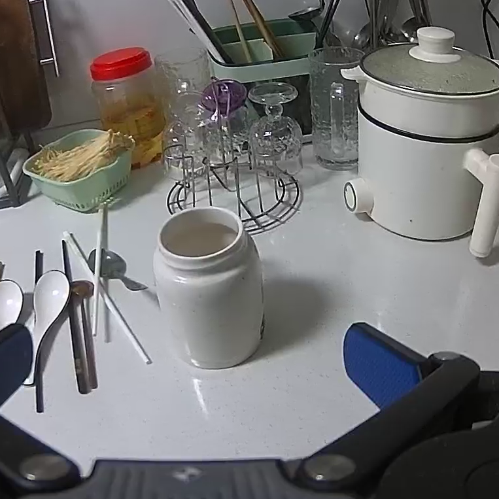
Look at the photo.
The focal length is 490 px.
1. Ignore everything else; how wide is the white jar @ [205, 263]? I need it in cm. Digits only.
8
2. Checking: how far is the white jar @ [205, 263] from my camera right now? I need it in cm. Digits only.
34
3. Give an estimate of the overall length of the white jar @ [205, 263]. I need it in cm. Digits only.
14
4. Which lies at a shorter distance from the camera: the white cooker or the red-lidded jar @ [128, 101]?
white cooker
